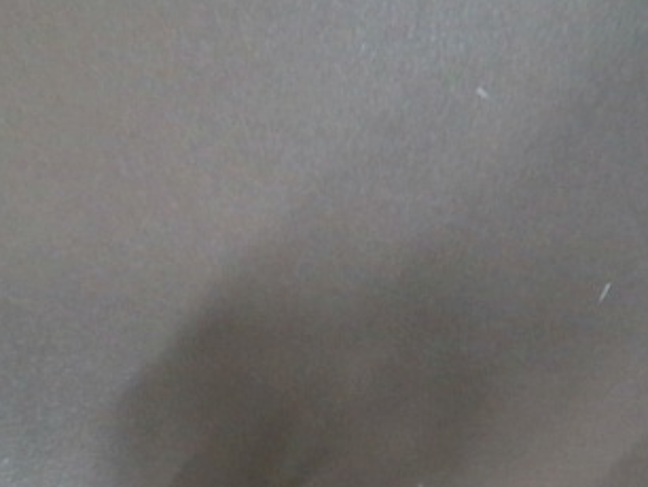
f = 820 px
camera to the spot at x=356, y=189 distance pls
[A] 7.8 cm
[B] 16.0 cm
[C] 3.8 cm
B
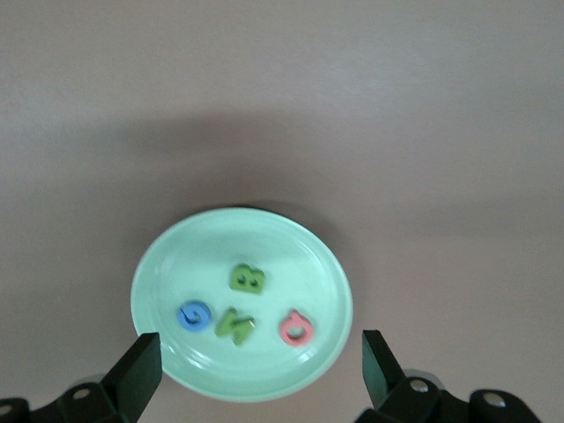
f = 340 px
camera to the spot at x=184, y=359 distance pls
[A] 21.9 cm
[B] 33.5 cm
B
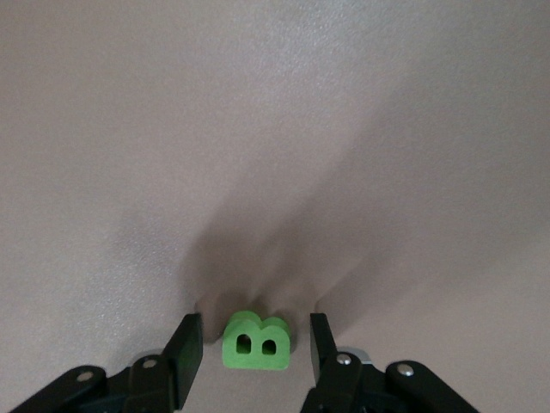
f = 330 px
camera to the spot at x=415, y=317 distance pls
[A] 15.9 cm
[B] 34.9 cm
A
